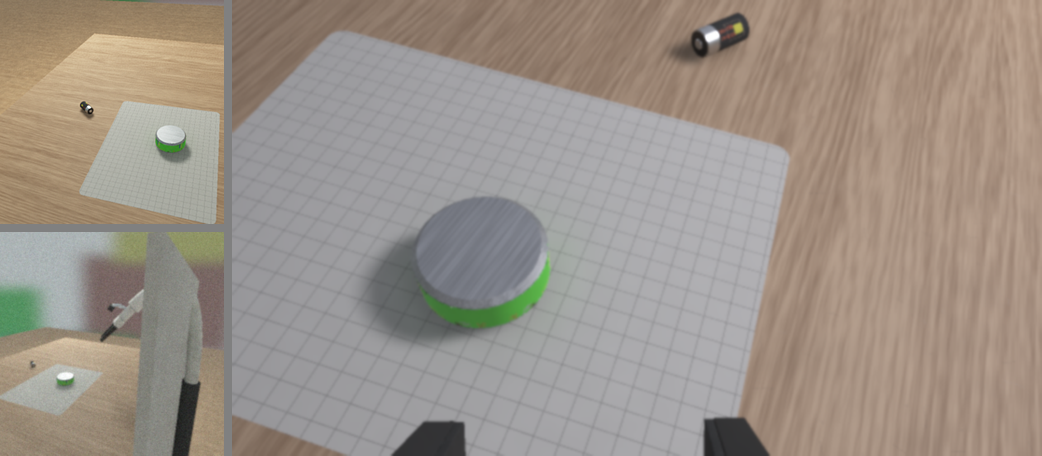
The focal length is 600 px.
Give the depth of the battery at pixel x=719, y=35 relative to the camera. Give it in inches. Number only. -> 21.3
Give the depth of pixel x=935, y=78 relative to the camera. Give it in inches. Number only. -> 22.2
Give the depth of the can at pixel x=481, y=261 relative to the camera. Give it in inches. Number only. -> 14.7
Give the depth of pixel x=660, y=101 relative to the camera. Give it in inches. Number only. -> 20.4
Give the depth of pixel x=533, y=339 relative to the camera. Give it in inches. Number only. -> 15.1
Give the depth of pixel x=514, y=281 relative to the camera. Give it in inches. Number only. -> 14.4
